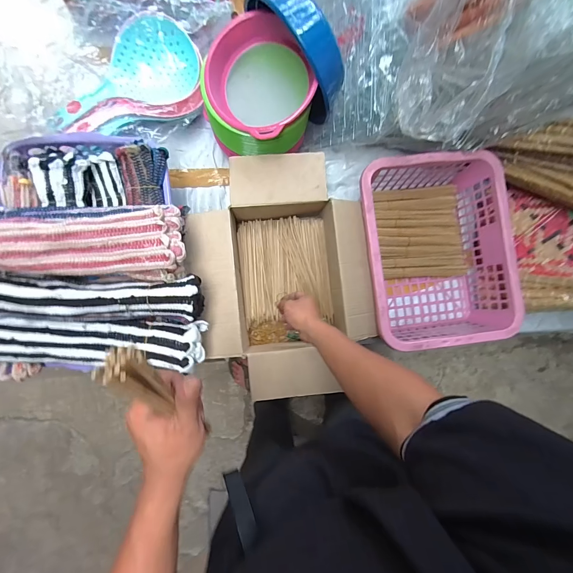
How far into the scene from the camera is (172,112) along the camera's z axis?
2.137ft

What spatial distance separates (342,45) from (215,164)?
0.377m

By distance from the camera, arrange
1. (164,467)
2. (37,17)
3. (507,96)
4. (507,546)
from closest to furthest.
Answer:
(507,546)
(164,467)
(507,96)
(37,17)

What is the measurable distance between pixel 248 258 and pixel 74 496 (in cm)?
117.4

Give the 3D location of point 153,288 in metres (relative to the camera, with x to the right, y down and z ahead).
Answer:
(-0.224, 0.003, 0.529)

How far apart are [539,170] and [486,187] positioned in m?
0.094

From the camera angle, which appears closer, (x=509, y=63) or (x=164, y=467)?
(x=164, y=467)

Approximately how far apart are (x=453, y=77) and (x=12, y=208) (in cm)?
80.8

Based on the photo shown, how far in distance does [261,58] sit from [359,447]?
0.730 meters

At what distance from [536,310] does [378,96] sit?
0.583 m

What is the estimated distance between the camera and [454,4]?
439 mm

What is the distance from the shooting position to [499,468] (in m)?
0.219

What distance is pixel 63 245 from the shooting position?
48.0 centimetres

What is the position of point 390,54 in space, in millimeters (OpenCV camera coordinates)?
(201, -447, 603)

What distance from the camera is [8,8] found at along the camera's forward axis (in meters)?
1.078

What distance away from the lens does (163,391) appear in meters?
0.267

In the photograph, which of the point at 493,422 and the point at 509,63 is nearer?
the point at 493,422

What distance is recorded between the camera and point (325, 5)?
27.21 inches

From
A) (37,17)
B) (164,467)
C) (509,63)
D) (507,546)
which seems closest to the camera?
(507,546)

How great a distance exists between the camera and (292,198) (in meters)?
0.633

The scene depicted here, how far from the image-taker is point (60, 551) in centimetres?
114.5

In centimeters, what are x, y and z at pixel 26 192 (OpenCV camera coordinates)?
(-47.9, -17.4, 57.6)

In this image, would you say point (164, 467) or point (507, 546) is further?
point (164, 467)
